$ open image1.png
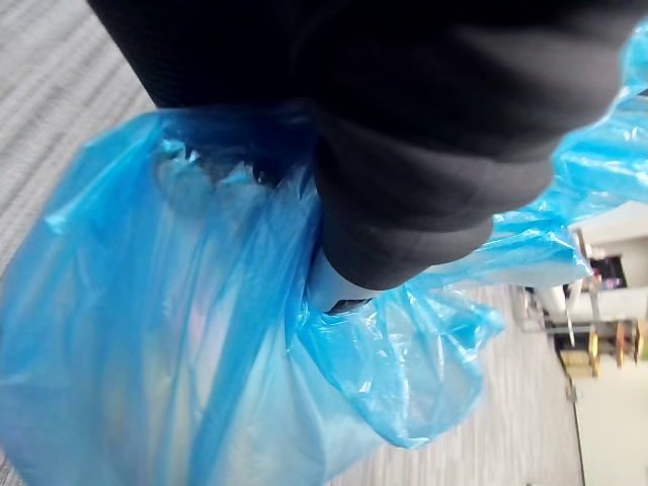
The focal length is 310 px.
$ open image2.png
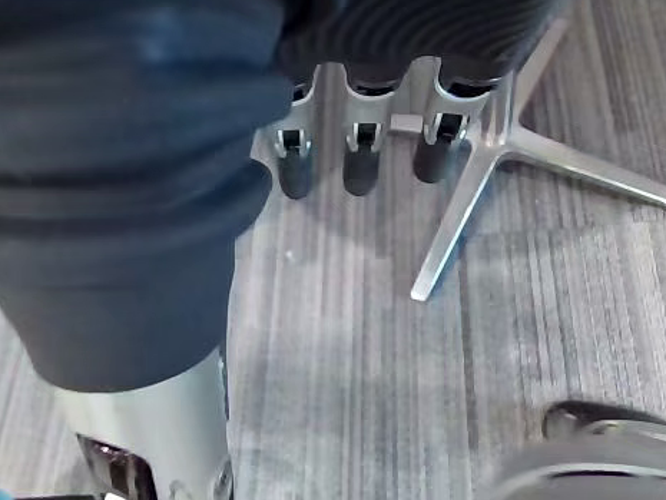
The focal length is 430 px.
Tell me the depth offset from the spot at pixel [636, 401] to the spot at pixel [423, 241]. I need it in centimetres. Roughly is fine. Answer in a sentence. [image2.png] Relative to the spot at pixel [636, 401], the spot at pixel [423, 241] is further back by 12 centimetres.
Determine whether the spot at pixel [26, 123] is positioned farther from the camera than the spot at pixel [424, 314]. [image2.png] no
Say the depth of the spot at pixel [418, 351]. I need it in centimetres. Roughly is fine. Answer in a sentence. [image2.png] The distance between the camera and the spot at pixel [418, 351] comes out to 56 centimetres.
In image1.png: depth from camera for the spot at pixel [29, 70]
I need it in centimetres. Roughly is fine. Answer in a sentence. The camera sees the spot at pixel [29, 70] at a depth of 51 centimetres.
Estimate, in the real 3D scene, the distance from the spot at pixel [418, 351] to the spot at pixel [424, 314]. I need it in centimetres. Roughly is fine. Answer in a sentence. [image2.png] The straight-line distance between the spot at pixel [418, 351] and the spot at pixel [424, 314] is 5 centimetres.
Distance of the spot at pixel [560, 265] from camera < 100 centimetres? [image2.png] yes
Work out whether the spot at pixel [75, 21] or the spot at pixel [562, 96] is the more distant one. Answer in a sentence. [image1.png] In terms of distance to the camera, between the spot at pixel [75, 21] and the spot at pixel [562, 96] the larger belongs to the spot at pixel [75, 21].
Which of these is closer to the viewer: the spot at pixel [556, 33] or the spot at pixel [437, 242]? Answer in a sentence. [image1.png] Weighing the spot at pixel [556, 33] against the spot at pixel [437, 242] for camera distance, the nearer is the spot at pixel [556, 33].
